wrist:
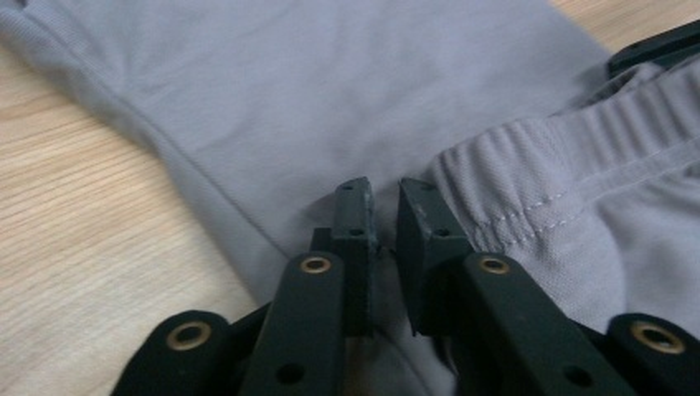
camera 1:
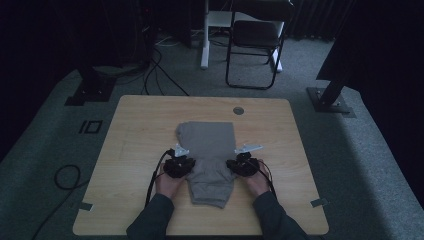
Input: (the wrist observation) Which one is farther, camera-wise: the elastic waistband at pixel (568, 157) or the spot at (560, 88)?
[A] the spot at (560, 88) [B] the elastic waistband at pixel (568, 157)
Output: A
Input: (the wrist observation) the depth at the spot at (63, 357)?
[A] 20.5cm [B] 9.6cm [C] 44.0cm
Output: B
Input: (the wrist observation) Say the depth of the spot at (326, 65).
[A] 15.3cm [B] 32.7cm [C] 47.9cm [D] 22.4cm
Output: A
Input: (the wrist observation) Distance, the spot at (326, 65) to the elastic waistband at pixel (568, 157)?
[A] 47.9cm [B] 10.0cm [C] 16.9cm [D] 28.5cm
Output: B
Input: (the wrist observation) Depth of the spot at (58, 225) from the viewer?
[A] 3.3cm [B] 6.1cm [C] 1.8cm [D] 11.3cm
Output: D
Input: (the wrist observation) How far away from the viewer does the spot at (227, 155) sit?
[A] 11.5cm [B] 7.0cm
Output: A
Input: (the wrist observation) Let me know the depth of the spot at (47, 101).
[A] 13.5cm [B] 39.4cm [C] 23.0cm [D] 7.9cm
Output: A
